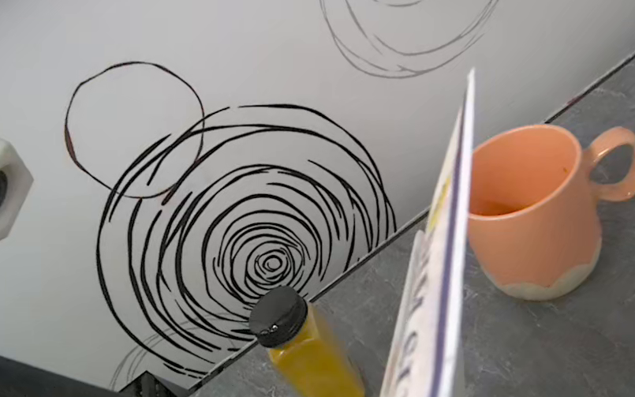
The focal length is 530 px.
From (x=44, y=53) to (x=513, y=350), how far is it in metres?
0.427

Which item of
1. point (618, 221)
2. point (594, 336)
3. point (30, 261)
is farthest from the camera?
point (30, 261)

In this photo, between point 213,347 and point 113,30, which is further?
point 213,347

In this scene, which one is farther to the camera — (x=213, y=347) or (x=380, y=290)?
(x=213, y=347)

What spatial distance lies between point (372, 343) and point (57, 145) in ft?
1.050

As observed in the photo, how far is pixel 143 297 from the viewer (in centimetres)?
55.3

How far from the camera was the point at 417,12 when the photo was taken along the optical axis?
0.529m

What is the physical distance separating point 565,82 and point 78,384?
60.2 centimetres

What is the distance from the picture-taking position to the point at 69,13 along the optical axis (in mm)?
446

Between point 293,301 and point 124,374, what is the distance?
0.313 m

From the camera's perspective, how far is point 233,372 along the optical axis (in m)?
0.511

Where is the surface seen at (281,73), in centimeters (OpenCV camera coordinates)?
(-3.4, -10.6, 51.3)

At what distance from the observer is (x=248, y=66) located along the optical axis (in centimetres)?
50.2

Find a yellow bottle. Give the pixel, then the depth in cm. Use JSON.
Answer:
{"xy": [315, 366], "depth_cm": 37.8}

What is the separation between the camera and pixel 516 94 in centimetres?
59.4

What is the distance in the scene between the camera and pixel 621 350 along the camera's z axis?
1.082ft

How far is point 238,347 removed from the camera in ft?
2.000

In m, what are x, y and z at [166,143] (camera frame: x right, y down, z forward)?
(-0.141, -0.045, 0.505)
